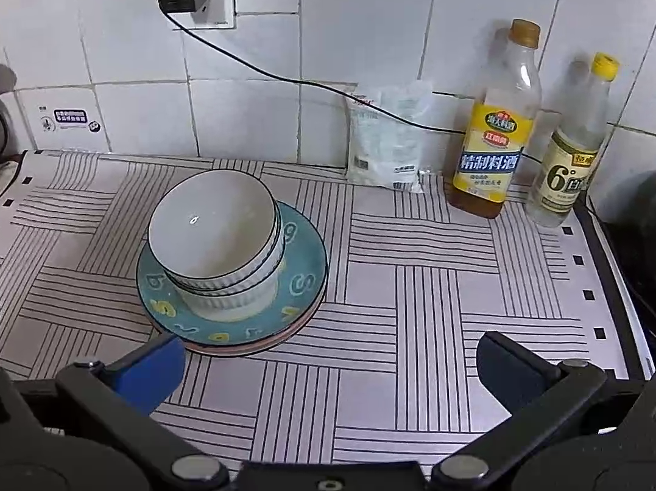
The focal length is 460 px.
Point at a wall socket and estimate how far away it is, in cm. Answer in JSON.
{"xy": [218, 12], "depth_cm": 48.2}
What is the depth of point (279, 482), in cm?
5.5
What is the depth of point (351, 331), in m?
0.457
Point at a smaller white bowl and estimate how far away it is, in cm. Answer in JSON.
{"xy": [212, 229], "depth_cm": 40.1}
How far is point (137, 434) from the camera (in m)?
0.064
